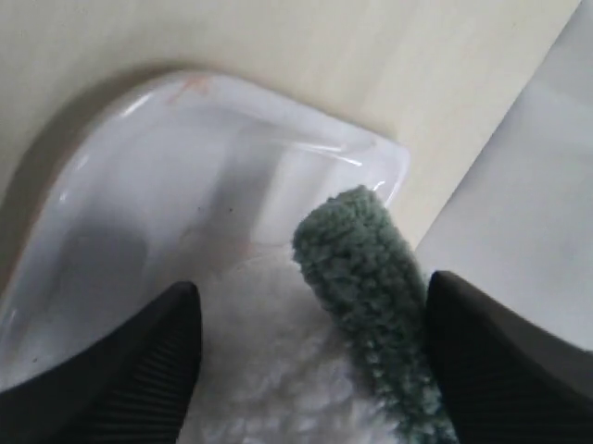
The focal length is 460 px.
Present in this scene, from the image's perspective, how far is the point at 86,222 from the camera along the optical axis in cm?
10.7

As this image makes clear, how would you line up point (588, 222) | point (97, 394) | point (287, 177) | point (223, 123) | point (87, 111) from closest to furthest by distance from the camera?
1. point (97, 394)
2. point (87, 111)
3. point (223, 123)
4. point (287, 177)
5. point (588, 222)

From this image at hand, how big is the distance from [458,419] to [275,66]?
9.8cm

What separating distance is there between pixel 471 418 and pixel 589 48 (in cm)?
41.8

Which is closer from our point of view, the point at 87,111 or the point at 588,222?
the point at 87,111

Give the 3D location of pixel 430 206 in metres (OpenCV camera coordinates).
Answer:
(0.120, 0.003, 0.409)

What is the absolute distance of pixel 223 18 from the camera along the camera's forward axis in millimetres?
105

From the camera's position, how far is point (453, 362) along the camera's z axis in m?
0.095

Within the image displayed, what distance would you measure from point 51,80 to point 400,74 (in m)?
0.150

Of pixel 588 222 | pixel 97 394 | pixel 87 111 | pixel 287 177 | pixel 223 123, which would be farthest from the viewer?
pixel 588 222

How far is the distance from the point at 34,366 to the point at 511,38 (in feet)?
1.040

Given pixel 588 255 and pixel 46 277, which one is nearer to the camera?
pixel 46 277

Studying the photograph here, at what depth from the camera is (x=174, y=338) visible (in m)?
0.091

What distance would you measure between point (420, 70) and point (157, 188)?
0.473 ft

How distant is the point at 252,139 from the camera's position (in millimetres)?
138

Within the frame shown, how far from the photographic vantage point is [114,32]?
8.7cm

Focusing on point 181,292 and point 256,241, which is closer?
point 181,292

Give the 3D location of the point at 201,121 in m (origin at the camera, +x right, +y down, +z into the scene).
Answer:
(-0.024, -0.021, 0.116)

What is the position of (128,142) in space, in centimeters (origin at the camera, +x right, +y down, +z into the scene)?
(-3.7, -1.3, 10.2)

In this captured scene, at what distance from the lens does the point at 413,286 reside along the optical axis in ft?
0.375

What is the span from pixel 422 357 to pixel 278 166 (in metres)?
0.079

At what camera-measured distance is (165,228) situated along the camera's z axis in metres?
0.132

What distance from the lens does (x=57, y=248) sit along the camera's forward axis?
0.105m
